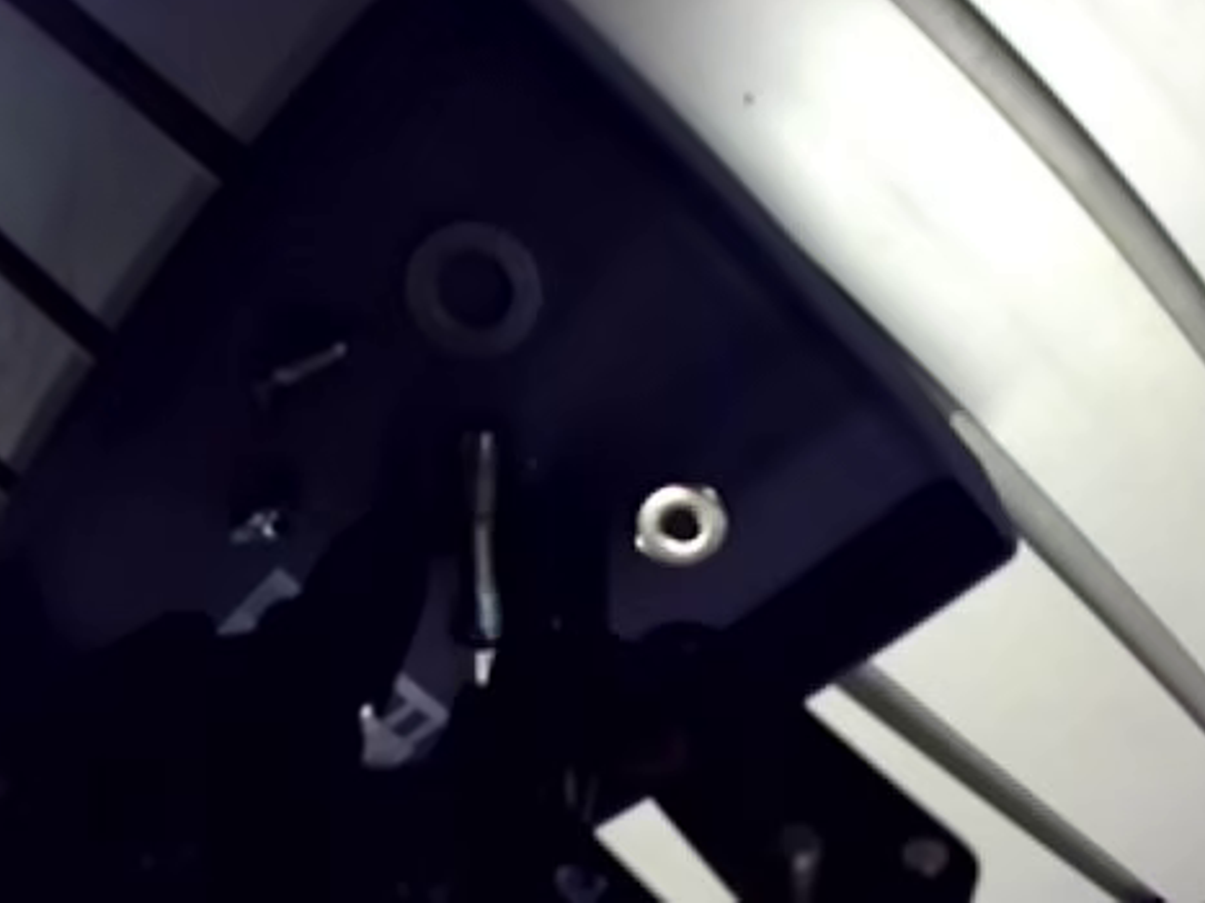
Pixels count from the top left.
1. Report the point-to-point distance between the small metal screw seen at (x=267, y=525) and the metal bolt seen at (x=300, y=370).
33 mm
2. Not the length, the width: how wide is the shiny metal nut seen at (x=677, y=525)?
16 mm
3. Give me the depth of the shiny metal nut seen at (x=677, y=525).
179 mm
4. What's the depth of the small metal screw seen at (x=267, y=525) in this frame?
177 mm
